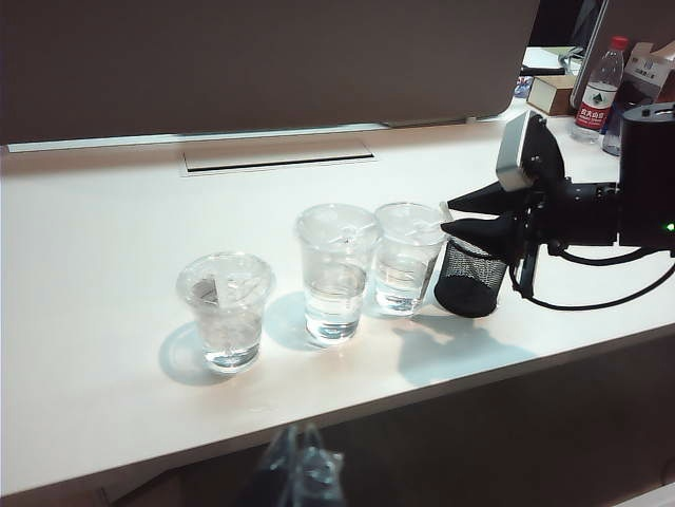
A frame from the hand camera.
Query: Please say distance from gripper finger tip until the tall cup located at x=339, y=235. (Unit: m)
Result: It's 0.405m.
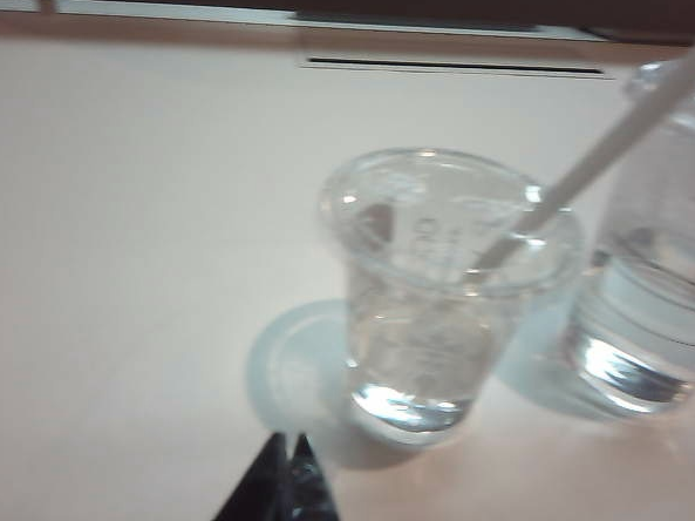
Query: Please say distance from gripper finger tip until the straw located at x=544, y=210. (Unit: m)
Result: It's 0.131m.
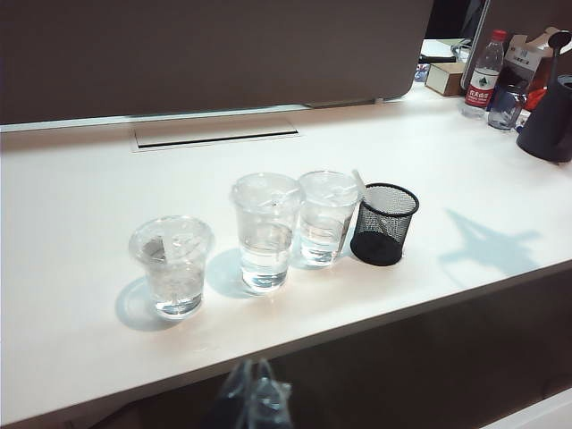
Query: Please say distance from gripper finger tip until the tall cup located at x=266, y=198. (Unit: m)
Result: It's 0.406m.
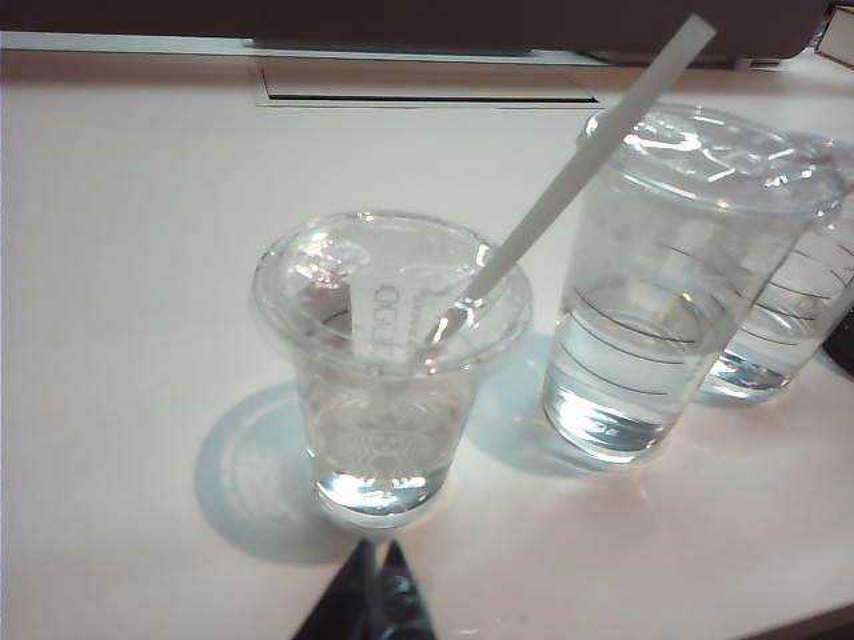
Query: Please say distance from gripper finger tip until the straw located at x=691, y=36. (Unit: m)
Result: It's 0.146m.
